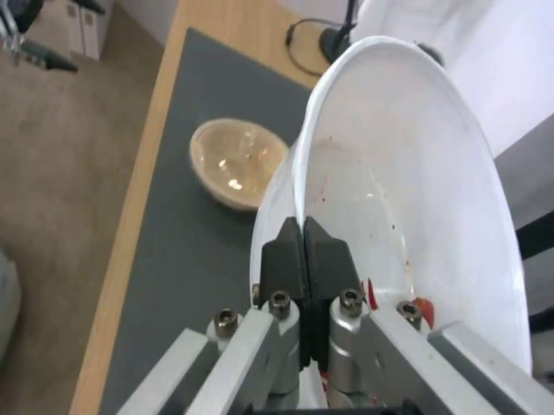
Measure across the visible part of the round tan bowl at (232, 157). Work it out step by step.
True size: about 15.5 cm
Edges: (213, 194), (251, 123)
Apparent size = sqrt((251 - 213)^2 + (194 - 123)^2) = 81 px
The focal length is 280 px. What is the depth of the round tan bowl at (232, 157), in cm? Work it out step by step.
Depth = focal length * true size / apparent size = 280 * 15.5 / 81 = 53.6 cm
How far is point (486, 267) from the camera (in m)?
0.23
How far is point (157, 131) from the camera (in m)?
0.54
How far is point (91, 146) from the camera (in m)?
1.28
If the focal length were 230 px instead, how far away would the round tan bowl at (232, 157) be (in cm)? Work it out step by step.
Depth = focal length * true size / apparent size = 230 * 15.5 / 81 = 44.0 cm
